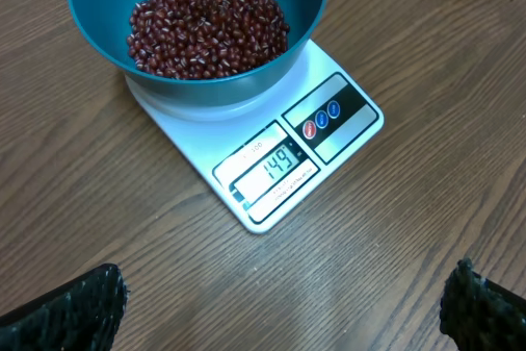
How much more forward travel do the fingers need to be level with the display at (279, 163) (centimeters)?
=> 17.1 cm
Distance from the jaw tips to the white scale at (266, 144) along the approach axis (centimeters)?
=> 18.0 cm
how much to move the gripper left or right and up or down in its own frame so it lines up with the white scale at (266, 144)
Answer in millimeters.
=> Left 19 mm and down 32 mm
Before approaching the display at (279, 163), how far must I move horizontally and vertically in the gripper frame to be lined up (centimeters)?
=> Left 0.9 cm and down 4.5 cm
